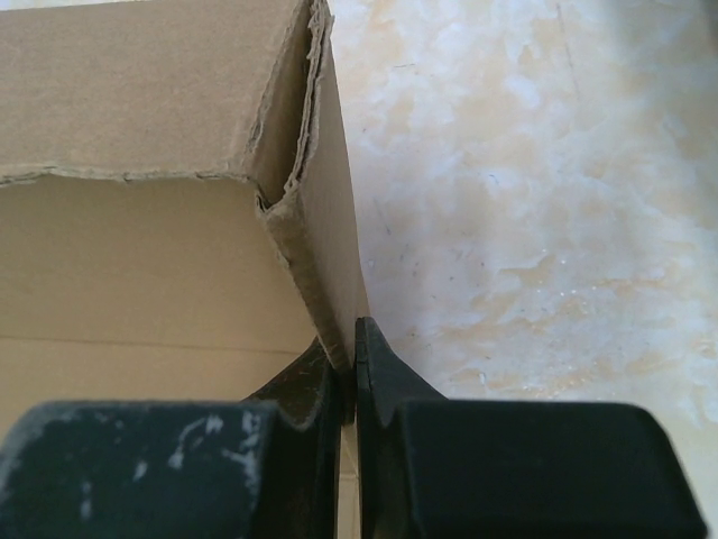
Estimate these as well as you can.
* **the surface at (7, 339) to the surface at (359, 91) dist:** 257 mm
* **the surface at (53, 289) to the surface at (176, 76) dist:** 178 mm
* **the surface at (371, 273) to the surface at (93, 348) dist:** 164 mm
